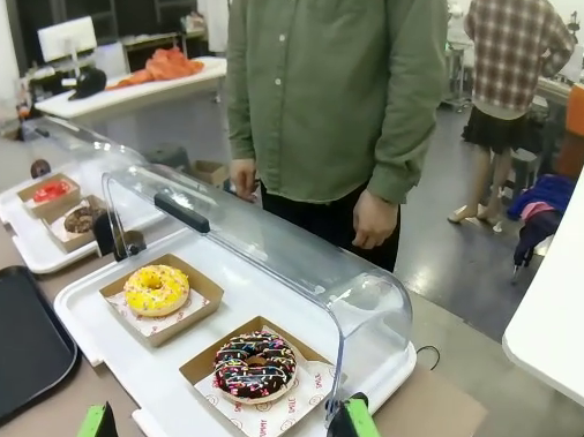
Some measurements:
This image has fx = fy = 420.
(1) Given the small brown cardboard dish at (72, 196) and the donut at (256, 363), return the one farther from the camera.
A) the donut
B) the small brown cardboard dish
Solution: B
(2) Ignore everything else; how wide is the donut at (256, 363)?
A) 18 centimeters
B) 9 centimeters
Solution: B
